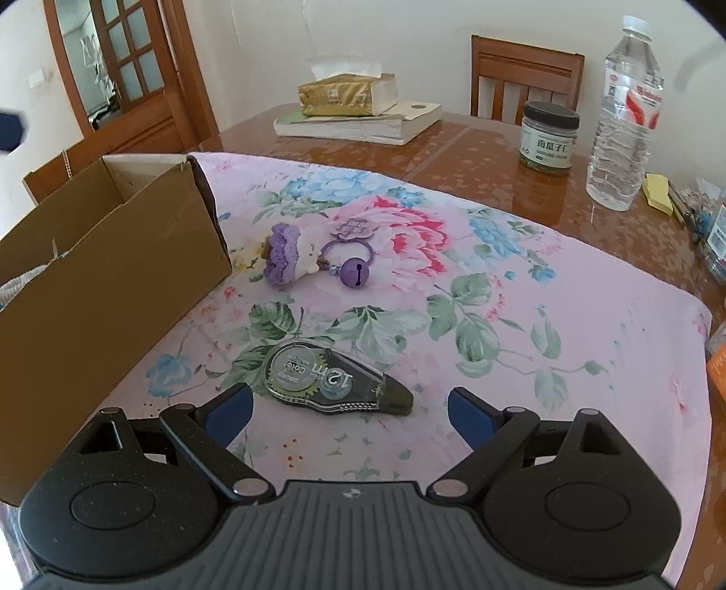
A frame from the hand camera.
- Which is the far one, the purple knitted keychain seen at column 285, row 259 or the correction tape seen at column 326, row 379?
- The purple knitted keychain.
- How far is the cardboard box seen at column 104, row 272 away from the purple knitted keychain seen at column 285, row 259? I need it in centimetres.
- 12.2 cm.
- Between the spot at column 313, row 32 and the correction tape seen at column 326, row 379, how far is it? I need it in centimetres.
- 156.5 cm.
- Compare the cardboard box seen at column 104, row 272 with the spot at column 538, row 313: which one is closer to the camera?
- The cardboard box seen at column 104, row 272.
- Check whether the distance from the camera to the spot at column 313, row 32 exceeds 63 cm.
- Yes.
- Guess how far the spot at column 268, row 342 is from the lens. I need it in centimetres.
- 21.3 cm.
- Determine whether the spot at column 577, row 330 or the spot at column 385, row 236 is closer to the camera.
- The spot at column 577, row 330.
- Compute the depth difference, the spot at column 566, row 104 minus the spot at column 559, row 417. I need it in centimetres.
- 59.3 cm.
